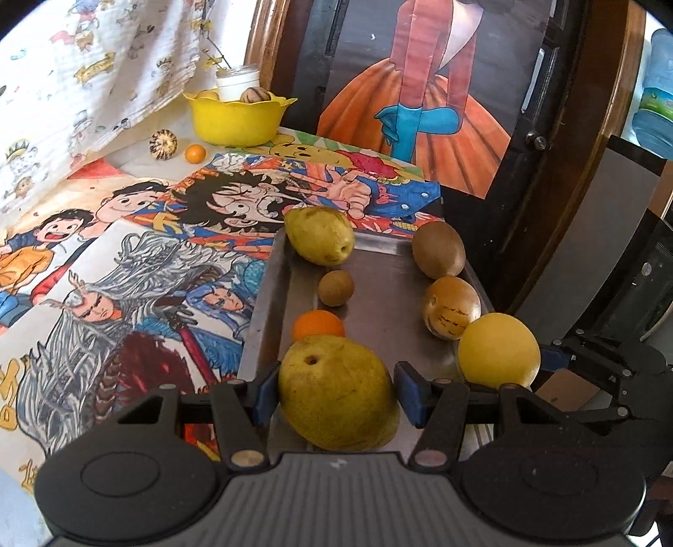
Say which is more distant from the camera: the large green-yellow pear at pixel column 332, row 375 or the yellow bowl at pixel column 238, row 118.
The yellow bowl
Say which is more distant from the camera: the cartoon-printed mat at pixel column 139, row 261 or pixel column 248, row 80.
Pixel column 248, row 80
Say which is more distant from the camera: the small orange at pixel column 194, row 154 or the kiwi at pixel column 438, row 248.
The small orange
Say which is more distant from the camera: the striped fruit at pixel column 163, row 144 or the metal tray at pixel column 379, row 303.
The striped fruit
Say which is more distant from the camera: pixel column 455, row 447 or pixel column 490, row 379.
Pixel column 490, row 379
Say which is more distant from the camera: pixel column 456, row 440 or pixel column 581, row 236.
Pixel column 581, row 236
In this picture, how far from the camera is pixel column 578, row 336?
7.0 inches
